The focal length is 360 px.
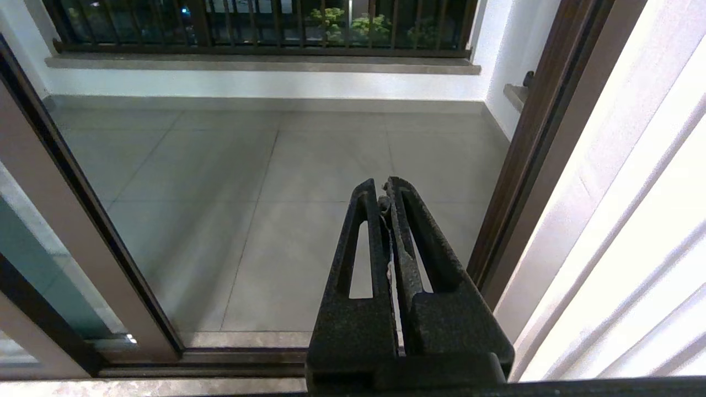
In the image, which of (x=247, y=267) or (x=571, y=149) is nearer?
(x=571, y=149)

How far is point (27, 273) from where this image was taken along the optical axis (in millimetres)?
728

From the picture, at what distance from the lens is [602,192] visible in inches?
16.41

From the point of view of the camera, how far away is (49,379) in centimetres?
94.8

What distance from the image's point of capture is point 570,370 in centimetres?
56.4

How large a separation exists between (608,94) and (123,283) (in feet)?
2.982

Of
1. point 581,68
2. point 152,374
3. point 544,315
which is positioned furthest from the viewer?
point 152,374

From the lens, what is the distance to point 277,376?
93.3 centimetres

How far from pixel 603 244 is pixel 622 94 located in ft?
0.607

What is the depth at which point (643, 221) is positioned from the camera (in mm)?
391

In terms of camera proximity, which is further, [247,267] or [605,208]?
[247,267]

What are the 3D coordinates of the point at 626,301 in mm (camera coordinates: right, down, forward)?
(339, 126, 440)

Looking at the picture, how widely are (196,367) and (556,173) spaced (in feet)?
3.208

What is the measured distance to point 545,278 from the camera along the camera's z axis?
1.778 ft

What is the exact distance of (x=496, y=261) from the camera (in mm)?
661

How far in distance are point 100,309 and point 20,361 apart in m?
0.289

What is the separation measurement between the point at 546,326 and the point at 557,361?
6.0cm

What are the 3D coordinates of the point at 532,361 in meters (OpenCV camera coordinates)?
(0.316, 0.287, 0.630)

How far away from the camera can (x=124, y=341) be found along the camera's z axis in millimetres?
931

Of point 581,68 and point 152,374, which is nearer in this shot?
point 581,68

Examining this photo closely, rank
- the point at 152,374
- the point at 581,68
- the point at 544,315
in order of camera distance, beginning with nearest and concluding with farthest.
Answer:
the point at 581,68 → the point at 544,315 → the point at 152,374

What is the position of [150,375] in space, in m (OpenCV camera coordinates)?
(-0.550, 0.466, 0.943)

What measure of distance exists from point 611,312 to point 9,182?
0.932m
